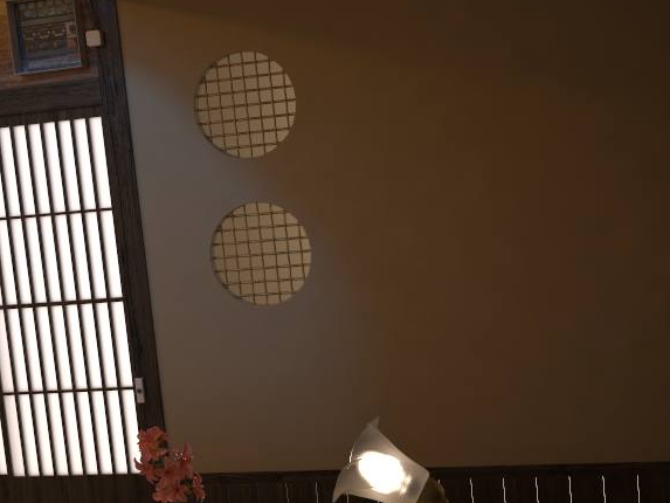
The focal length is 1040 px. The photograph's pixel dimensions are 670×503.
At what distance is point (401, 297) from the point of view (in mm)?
4050

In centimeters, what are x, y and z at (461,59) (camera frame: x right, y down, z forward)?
(47, -72, 390)

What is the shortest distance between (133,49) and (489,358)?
1.87m

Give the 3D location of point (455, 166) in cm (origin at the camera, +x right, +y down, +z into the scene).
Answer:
(46, -32, 395)

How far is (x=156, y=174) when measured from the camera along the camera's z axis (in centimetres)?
422

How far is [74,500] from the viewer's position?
4485 mm

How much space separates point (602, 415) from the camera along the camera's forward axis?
12.9ft

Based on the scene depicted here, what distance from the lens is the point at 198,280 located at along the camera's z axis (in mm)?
4228

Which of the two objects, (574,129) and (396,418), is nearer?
(574,129)

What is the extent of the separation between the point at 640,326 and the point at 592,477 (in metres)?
0.61

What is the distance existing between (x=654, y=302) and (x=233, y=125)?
276 cm

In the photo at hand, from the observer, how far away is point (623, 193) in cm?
382

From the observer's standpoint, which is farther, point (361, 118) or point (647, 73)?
point (361, 118)

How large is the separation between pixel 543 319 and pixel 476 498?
0.76m

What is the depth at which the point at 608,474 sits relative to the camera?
3937 mm

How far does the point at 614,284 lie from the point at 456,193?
68cm

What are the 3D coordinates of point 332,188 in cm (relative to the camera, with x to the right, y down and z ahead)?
(-1, -24, 406)

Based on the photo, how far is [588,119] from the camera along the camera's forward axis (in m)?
3.82

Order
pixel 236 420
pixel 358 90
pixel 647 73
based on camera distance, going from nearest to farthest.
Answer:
1. pixel 647 73
2. pixel 358 90
3. pixel 236 420

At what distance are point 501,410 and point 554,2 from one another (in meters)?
1.55

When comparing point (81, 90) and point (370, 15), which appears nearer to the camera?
point (370, 15)

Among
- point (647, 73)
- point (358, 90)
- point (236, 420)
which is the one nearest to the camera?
point (647, 73)

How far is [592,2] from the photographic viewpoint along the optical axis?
148 inches
